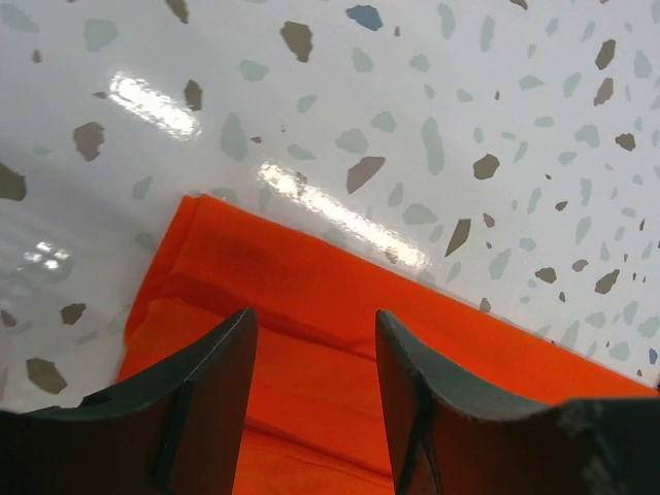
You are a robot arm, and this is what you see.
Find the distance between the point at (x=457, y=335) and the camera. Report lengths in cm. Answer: 25.2
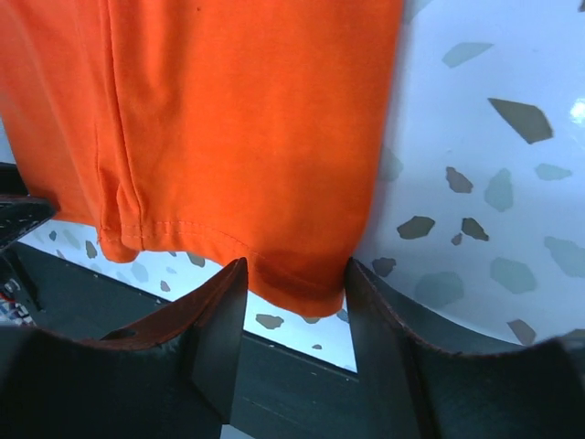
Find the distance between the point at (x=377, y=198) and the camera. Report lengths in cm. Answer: 12.9
